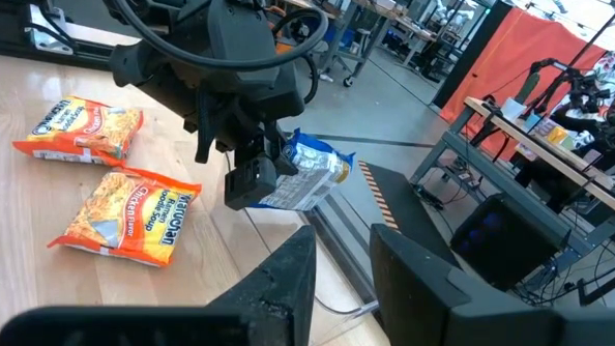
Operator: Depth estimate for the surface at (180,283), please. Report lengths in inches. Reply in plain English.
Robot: From the viewpoint of this photo, the surface at (180,283) is 14.2 in away.
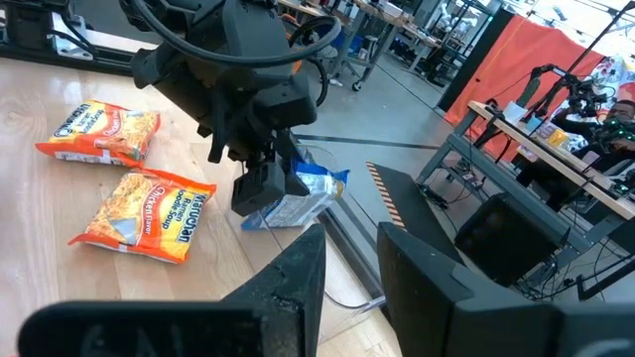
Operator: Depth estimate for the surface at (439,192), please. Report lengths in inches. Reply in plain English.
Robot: From the viewpoint of this photo, the surface at (439,192) is 109.2 in away.
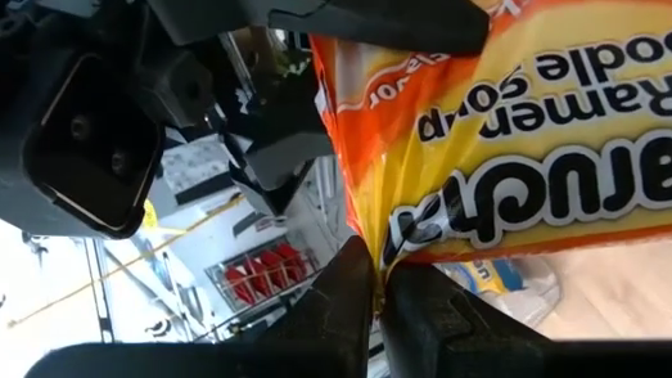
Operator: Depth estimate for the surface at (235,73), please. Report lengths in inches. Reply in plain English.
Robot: From the viewpoint of this photo, the surface at (235,73) is 5.9 in away.
